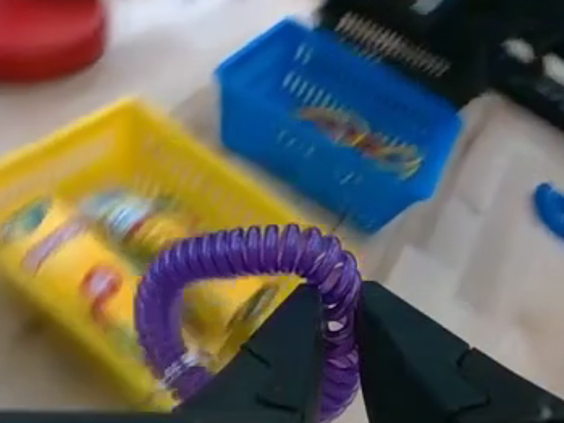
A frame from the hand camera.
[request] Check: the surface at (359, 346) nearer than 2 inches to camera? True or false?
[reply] false
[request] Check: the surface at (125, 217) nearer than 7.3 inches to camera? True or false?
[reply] false
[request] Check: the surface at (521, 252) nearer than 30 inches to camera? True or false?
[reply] true
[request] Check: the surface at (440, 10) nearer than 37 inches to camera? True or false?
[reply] true
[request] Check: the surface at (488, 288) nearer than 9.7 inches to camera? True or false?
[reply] false
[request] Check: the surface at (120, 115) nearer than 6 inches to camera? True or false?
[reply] false
